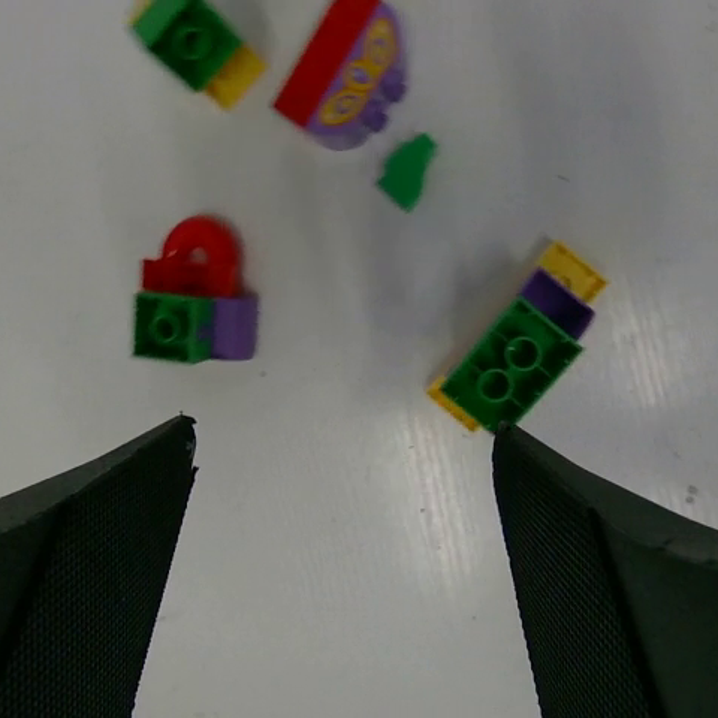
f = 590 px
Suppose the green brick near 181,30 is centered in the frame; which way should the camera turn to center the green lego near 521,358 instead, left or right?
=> Right.
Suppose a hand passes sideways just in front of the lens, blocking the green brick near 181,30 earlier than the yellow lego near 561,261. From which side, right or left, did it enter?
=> Left.
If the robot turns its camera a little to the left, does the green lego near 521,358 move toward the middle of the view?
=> No.
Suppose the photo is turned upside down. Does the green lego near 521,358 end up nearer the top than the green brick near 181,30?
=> Yes.
